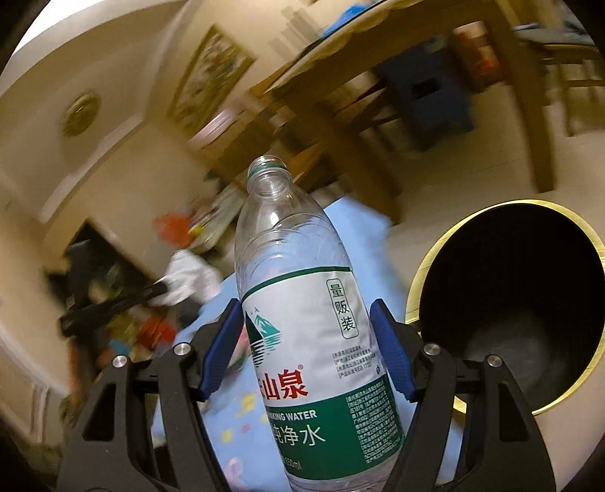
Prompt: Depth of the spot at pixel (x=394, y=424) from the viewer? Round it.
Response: 8 centimetres

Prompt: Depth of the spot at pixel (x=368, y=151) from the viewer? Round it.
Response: 94 centimetres

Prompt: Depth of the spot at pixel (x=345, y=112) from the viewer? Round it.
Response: 121 centimetres

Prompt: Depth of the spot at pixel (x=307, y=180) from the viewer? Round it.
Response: 90 centimetres

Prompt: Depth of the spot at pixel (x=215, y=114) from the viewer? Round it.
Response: 265 centimetres

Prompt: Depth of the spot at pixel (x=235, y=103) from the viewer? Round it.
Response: 112 centimetres

